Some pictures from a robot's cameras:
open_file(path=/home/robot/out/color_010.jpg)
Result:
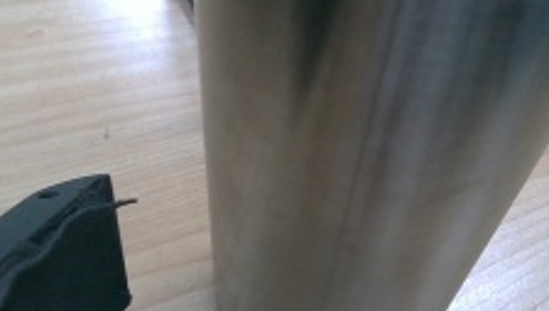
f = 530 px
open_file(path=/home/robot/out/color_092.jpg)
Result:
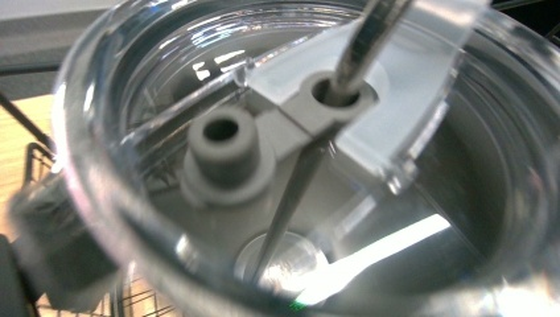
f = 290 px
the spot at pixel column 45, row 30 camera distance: 1.286 m.
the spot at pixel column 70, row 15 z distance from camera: 1.355 m.
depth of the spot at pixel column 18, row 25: 1.284 m.
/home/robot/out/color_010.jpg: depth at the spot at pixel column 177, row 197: 0.234 m.
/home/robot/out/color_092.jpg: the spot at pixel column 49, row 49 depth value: 1.228 m.
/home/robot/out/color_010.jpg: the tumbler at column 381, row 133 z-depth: 0.097 m.
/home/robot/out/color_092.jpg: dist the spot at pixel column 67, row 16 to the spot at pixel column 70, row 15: 0.015 m.
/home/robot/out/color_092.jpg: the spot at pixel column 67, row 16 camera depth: 1.347 m.
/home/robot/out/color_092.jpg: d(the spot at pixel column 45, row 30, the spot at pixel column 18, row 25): 0.122 m.
